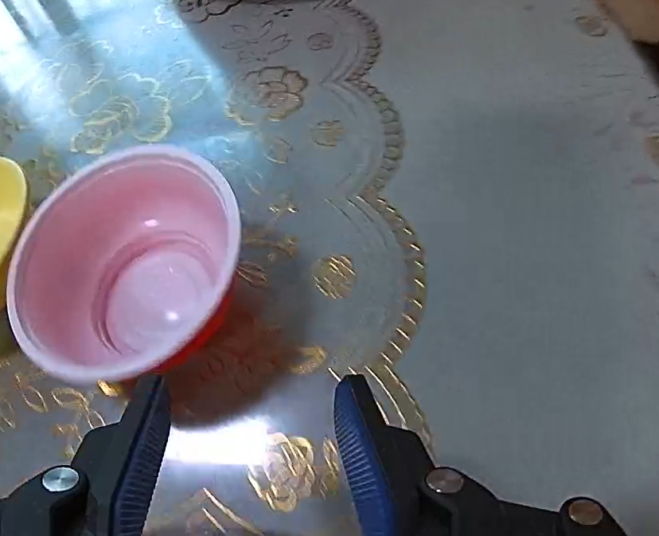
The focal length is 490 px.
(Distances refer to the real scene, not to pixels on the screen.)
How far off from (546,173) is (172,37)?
0.287 m

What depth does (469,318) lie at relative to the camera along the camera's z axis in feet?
0.670

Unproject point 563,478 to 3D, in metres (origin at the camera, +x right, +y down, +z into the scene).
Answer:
(0.096, 0.083, 0.167)

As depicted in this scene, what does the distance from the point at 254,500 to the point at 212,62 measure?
27.4cm

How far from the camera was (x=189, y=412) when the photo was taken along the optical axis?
198mm

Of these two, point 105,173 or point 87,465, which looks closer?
point 87,465

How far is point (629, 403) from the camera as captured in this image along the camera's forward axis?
0.175 meters

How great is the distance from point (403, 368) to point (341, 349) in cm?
2.7

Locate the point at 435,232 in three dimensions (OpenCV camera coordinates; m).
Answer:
(0.050, -0.016, 0.226)

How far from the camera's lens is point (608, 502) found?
15.8 centimetres

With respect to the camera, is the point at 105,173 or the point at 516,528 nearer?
the point at 516,528

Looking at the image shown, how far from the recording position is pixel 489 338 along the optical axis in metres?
0.198

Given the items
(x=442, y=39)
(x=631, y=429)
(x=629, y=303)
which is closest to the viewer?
(x=631, y=429)

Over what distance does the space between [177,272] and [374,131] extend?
0.423 feet

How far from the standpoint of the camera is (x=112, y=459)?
80mm

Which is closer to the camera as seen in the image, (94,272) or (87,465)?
(87,465)

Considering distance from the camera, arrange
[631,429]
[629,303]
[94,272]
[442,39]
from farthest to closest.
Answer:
[442,39], [94,272], [629,303], [631,429]

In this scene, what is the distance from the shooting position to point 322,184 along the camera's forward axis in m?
0.247

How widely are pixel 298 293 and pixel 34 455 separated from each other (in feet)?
0.499

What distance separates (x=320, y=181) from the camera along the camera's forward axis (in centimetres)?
24.8

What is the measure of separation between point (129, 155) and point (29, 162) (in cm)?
14.8

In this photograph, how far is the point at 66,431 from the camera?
198 mm

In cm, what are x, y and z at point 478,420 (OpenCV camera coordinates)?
(6.1, 6.0, 18.3)
